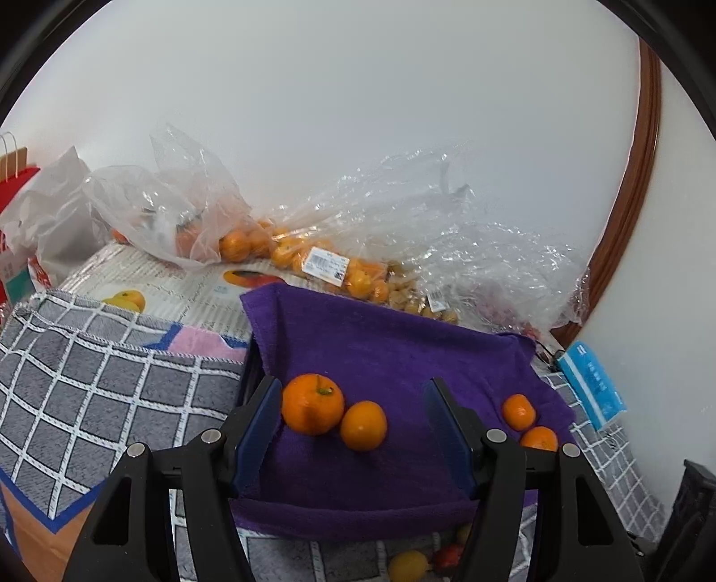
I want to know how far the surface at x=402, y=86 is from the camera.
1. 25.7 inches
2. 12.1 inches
2
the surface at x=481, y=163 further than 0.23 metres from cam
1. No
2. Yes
2
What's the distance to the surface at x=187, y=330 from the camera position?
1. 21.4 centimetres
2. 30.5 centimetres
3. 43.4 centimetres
1
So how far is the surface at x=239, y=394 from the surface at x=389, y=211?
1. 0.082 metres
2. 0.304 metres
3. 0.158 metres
2
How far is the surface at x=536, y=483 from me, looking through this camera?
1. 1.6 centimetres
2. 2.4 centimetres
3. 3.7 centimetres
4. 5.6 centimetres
4
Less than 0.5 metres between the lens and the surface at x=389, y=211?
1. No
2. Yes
2
